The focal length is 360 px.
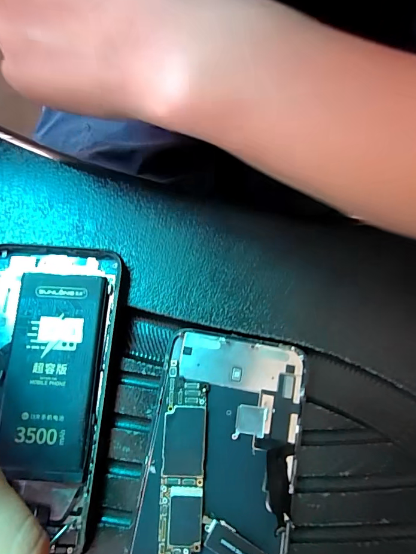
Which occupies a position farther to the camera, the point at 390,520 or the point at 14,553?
the point at 390,520

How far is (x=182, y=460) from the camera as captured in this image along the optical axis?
0.528 ft

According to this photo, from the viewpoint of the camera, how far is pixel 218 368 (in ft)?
0.590

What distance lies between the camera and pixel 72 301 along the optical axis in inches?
7.36

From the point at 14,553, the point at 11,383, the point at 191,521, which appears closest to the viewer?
the point at 14,553

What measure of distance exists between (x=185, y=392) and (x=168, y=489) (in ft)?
0.148

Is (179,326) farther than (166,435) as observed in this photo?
Yes

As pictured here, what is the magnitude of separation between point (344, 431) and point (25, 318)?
0.172 meters

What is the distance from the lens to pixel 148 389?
0.587ft

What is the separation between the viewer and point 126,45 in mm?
160

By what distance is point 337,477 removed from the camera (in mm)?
162

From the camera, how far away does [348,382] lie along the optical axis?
0.583 feet

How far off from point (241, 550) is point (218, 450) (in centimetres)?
4.4

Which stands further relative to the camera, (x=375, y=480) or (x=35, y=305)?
(x=35, y=305)

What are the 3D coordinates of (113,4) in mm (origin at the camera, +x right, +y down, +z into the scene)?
(-37, -105, 157)

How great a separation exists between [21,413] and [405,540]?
0.192m

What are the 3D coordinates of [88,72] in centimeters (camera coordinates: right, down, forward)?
(-5.1, -8.6, 16.9)

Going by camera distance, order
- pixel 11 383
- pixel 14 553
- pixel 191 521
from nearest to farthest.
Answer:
pixel 14 553 → pixel 191 521 → pixel 11 383

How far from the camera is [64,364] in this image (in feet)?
0.578

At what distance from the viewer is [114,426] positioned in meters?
0.172

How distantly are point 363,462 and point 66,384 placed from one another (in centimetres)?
15.0

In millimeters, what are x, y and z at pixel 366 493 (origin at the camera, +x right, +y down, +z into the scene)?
(76, 104, 159)

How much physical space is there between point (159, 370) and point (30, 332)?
68 millimetres
